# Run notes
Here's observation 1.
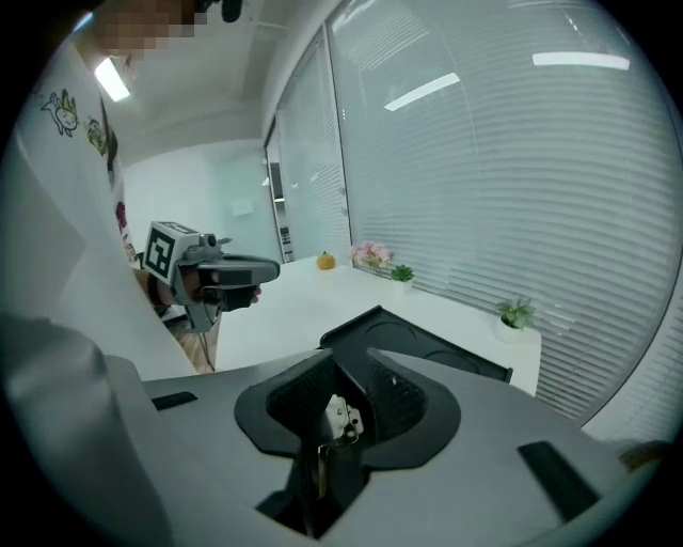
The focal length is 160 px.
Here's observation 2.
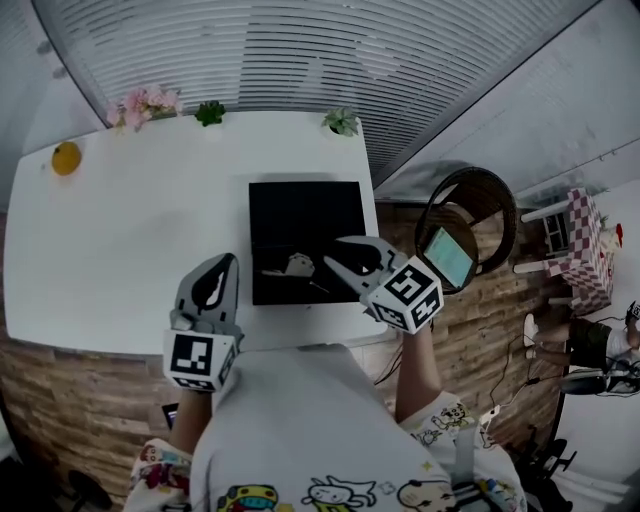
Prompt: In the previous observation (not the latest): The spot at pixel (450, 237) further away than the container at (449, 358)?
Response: yep

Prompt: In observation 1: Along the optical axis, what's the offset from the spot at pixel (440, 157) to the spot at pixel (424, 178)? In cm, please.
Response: The spot at pixel (424, 178) is 6.1 cm farther back.

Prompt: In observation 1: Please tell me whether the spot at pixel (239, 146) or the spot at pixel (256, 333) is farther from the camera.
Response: The spot at pixel (239, 146) is further away.

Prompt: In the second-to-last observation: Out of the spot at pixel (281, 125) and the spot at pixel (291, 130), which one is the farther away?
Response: The spot at pixel (281, 125) lies farther out.

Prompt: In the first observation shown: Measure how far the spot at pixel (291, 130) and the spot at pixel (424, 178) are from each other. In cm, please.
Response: It's about 131.1 cm.

